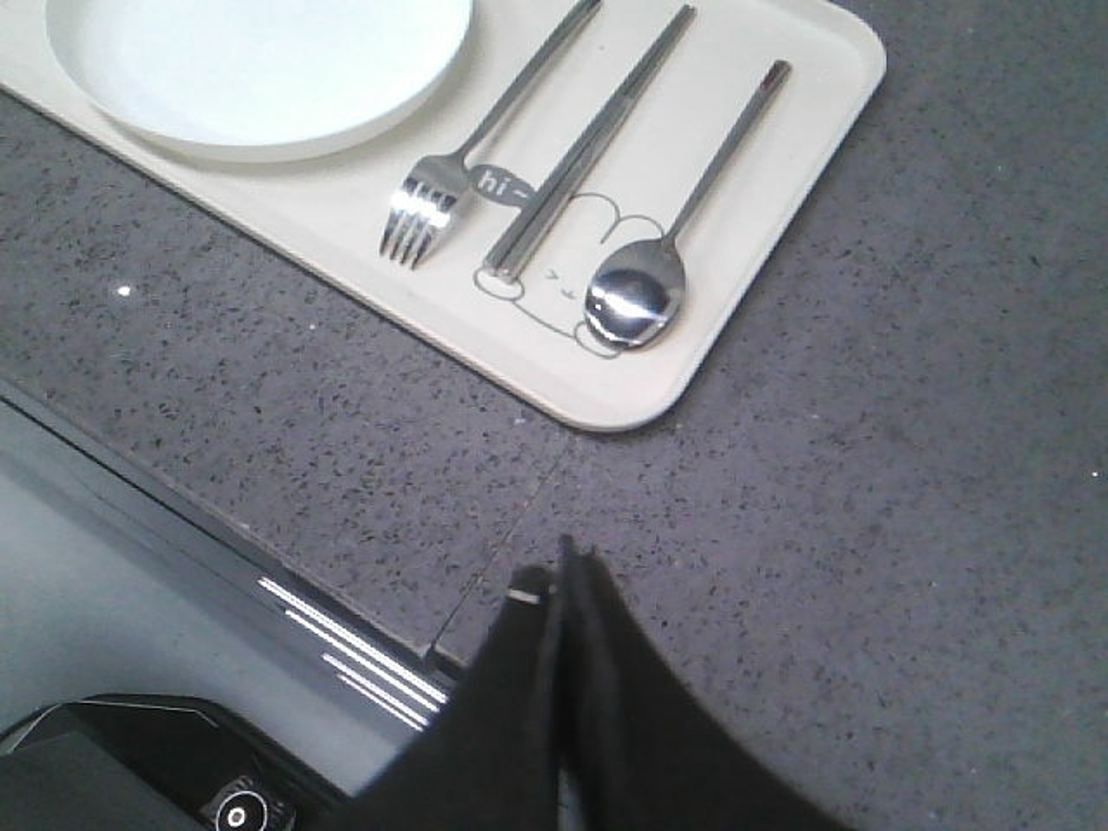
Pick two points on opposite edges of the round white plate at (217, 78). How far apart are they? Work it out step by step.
Real size ≈ 15.3 cm
Opposite edges: (73, 80), (438, 80)
Apparent size = 438 − 73 = 365 px
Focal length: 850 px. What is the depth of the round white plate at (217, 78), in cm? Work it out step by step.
Distance = focal length × real size / apparent size = 850 × 15.3 / 365 = 35.6 cm
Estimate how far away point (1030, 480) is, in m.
0.319
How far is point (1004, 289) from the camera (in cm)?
36.0
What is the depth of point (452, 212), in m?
0.346
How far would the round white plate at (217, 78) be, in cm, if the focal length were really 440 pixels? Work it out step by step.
Distance = focal length × real size / apparent size = 440 × 15.3 / 365 = 18.4 cm
